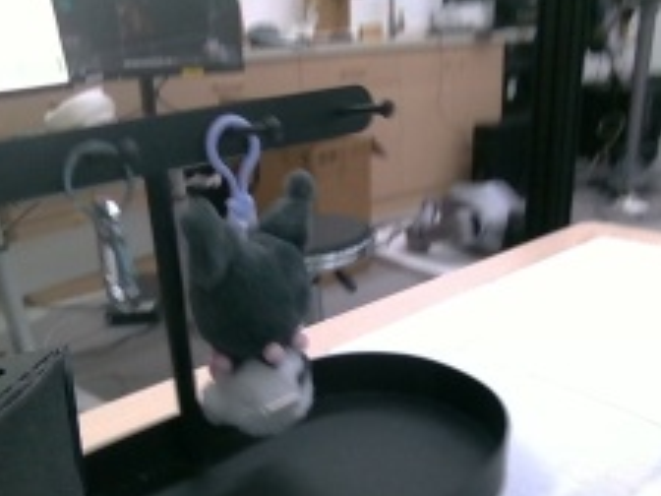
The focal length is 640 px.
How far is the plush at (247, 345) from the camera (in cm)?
31.9
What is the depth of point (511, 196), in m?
2.635
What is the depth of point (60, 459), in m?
0.087
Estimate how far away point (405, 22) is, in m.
3.449
